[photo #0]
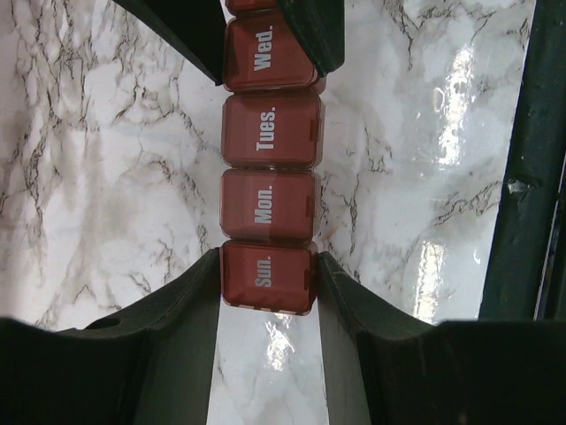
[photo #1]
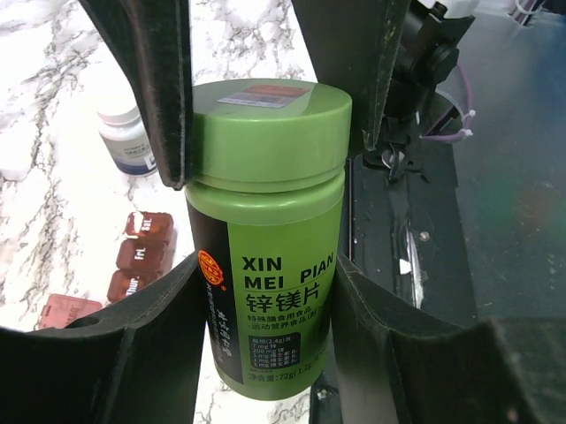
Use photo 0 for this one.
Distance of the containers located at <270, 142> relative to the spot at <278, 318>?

Close to 12.3 centimetres.

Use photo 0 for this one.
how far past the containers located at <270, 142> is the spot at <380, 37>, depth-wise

Around 7.1 centimetres, I think.

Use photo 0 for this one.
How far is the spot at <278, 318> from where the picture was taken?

Its depth is about 21.5 centimetres.

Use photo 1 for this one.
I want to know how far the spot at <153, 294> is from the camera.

9.6 centimetres.

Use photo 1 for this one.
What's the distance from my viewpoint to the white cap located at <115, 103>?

Roughly 29.5 centimetres.

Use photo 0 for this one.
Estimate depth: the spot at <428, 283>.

Roughly 20.0 centimetres.

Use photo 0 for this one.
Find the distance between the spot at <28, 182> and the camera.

The spot at <28, 182> sits about 24.8 centimetres away.

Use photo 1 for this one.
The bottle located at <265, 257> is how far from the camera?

Estimated at 9.4 centimetres.

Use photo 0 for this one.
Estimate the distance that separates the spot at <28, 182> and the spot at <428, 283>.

approx 28.0 centimetres

